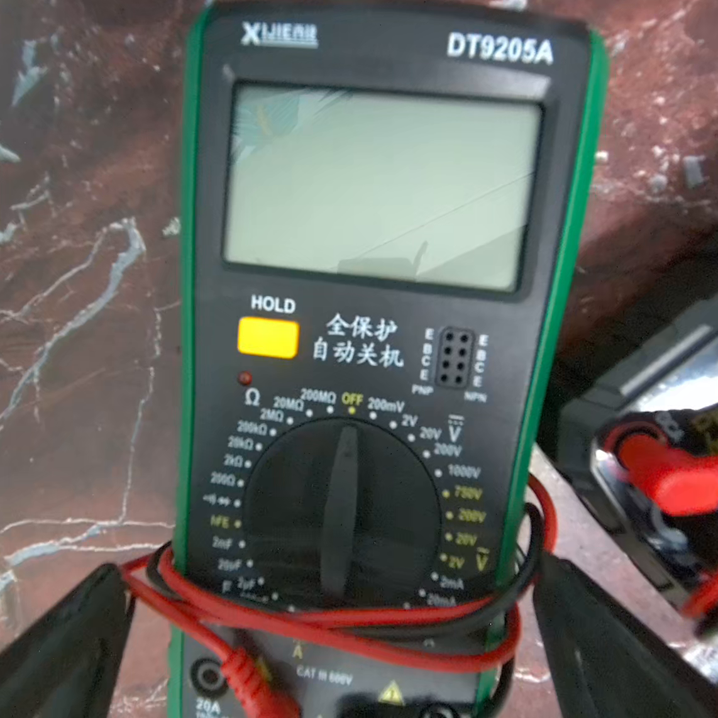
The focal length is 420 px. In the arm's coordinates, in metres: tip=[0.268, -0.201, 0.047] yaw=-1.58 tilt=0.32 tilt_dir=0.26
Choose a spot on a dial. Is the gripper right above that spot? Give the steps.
Dial: pixel (343, 515)
Going straight down, the gripper lands at: (332, 577)
Error right in the picture ~ 0.003 m
Error up in the picture ~ 0.016 m
Picture right, in the arm's axes = (cos(yaw), sin(yaw)) = (cos(-1.58), sin(-1.58)) = (-0.009, -1.000)
Picture up, in the arm's axes = (-sin(yaw), cos(yaw)) = (1.000, -0.009)
Move = error right * picture right + error up * picture up = 0.003 * (-0.009, -1.000) + 0.016 * (1.000, -0.009) = (0.016, -0.003) m
New position = tip + move = (0.268, -0.201) + (0.016, -0.003) = (0.284, -0.204) m
Distance to move = sqrt(0.016**2 + (-0.003)**2) = 0.016 m
Lined up (within 0.02 m)? 0.016 < 0.02, so yes
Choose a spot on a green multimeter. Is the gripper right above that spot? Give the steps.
Green multimeter: pixel (390, 132)
Going straight down, the gripper lands at: (332, 577)
Error right in the picture ~ 0.012 m
Error up in the picture ~ 0.090 m
Picture right, in the arm's axes = (cos(yaw), sin(yaw)) = (cos(-1.58), sin(-1.58)) = (-0.009, -1.000)
Picture up, in the arm's axes = (-sin(yaw), cos(yaw)) = (1.000, -0.009)
Move = error right * picture right + error up * picture up = 0.012 * (-0.009, -1.000) + 0.090 * (1.000, -0.009) = (0.090, -0.013) m
New position = tip + move = (0.268, -0.201) + (0.090, -0.013) = (0.358, -0.214) m
Distance to move = sqrt(0.090**2 + (-0.013)**2) = 0.091 m
Lined up (within 0.02 m)? 0.091 >= 0.02, so no
